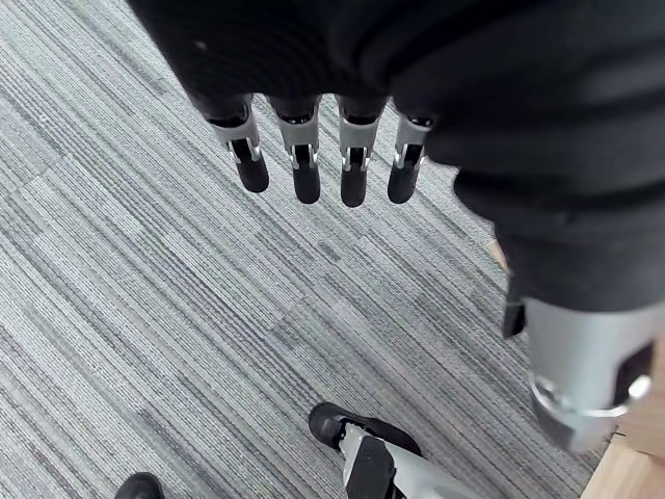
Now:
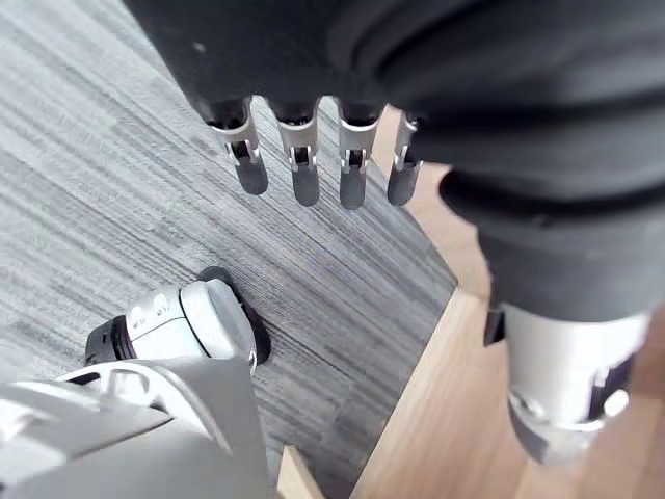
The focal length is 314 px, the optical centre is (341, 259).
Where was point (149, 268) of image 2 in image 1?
[261, 368]
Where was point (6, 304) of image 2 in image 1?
[142, 387]
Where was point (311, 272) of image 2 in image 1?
[422, 393]
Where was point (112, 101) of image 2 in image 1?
[260, 212]
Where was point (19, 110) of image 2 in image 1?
[189, 220]
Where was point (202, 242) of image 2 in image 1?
[312, 346]
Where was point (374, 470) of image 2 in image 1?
out of view
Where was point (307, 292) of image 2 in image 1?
[415, 418]
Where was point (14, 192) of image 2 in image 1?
[171, 287]
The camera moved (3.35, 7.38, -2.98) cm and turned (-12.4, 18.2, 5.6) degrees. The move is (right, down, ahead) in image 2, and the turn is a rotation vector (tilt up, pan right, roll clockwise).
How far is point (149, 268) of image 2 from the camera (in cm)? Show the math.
Same point in image 1: (261, 368)
Lens distortion: small
With the camera's turn undone = (261, 368) rotated by (12.4, -18.2, -5.6) degrees = (159, 318)
Shift in y = 318 - 268 = 50 px
Pixels from centre = 318 - 259 = 59 px
Depth = (focal length · move down - pixels from centre · move ahead) / shift = (314 · 7.38 - 59 · (-2.98)) / 50 = (2317.32 - (-175.82)) / 50 = 2493.14 / 50 = 49.9 cm
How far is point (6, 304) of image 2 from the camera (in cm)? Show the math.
Same point in image 1: (142, 387)
Lens distortion: small
With the camera's turn undone = (142, 387) rotated by (12.4, -18.2, -5.6) degrees = (3, 366)
Shift in y = 366 - 304 = 62 px
Pixels from centre = 366 - 259 = 107 px
Depth = (focal length · move down - pixels from centre · move ahead) / shift = (314 · 7.38 - 107 · (-2.98)) / 62 = (2317.32 - (-318.86)) / 62 = 2636.18 / 62 = 42.5 cm
